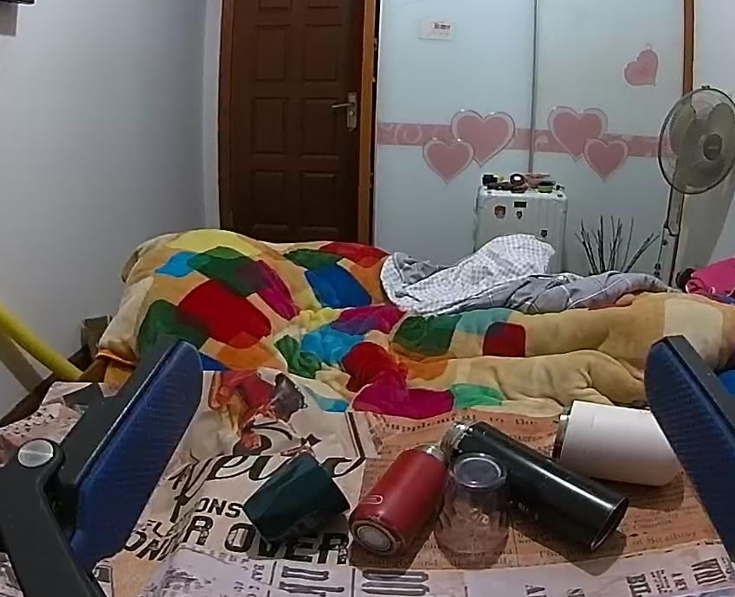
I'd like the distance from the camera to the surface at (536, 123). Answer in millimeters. 2204 millimeters
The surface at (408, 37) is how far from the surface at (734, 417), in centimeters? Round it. 236 centimeters
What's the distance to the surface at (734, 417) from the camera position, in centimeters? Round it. 8 centimeters
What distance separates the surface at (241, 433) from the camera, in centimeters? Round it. 75 centimeters
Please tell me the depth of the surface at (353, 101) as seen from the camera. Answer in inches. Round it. 110 inches
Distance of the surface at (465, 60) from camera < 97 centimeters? nope
